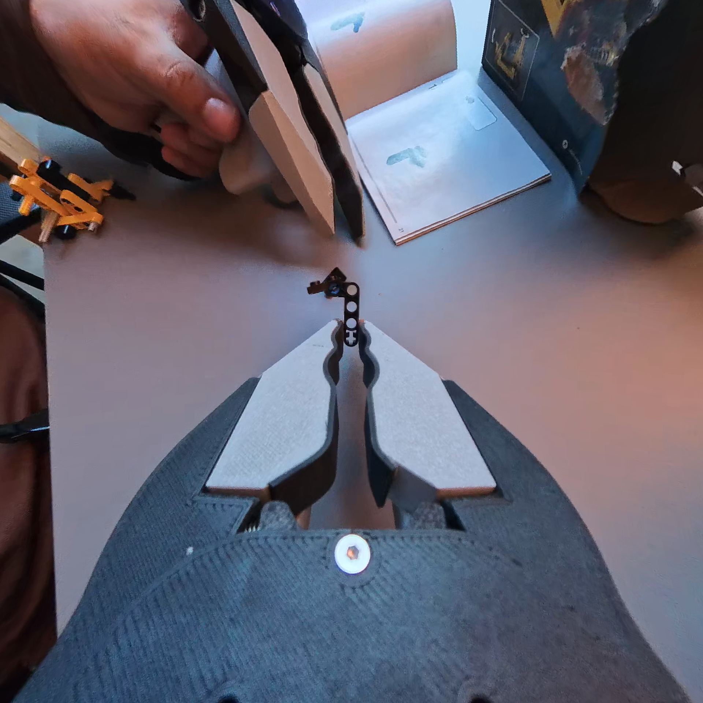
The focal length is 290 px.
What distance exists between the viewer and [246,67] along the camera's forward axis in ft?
0.41

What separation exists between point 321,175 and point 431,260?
0.08m

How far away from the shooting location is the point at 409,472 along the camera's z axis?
6.7cm

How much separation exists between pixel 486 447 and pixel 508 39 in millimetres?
253

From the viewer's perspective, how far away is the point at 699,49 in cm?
11.3

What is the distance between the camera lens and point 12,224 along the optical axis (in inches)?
13.70

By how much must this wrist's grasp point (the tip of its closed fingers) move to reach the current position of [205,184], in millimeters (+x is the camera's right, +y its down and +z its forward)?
(-115, -118, 80)

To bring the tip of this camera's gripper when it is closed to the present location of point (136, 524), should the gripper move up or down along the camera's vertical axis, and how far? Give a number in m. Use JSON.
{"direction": "down", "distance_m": 0.048}

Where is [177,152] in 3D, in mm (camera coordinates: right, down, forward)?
(-113, -129, 192)

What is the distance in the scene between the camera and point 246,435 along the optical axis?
0.08 meters

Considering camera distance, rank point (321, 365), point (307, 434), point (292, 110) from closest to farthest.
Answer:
point (307, 434) → point (321, 365) → point (292, 110)

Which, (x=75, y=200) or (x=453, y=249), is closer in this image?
(x=453, y=249)

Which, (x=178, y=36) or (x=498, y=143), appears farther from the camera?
(x=498, y=143)

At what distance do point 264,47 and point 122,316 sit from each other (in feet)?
0.59

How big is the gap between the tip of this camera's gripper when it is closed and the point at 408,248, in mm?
67

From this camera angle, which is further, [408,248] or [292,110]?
[408,248]

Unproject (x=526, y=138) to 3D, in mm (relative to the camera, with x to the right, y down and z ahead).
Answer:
(114, -138, 192)

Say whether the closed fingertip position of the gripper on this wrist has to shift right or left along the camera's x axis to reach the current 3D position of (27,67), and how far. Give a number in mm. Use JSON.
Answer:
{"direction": "left", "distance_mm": 185}

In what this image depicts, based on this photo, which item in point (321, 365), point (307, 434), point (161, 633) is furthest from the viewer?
point (321, 365)

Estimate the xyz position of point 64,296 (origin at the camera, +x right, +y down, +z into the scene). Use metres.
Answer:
(-0.214, -0.041, 0.221)

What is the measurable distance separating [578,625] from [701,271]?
193mm

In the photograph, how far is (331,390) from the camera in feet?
0.30

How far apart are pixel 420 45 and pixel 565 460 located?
0.915 feet

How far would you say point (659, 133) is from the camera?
14.6 cm

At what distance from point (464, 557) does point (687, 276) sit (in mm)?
192

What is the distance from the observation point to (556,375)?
14.4 cm

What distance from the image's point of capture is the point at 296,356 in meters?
0.11
